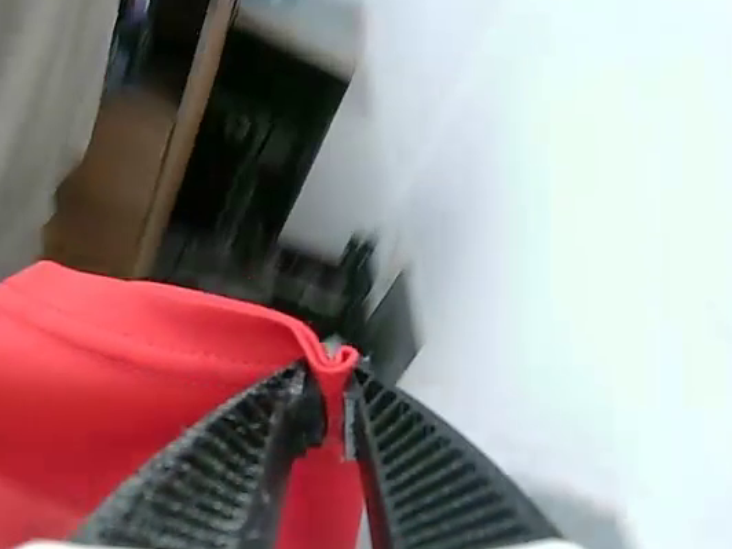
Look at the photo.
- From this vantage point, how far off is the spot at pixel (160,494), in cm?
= 8.8
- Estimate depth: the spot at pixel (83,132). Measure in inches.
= 34.6
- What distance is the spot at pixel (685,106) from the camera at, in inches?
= 19.2
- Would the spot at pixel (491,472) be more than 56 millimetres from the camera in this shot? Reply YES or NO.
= YES
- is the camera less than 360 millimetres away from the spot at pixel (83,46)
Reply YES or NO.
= NO
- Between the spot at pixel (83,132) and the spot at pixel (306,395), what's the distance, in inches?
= 34.6
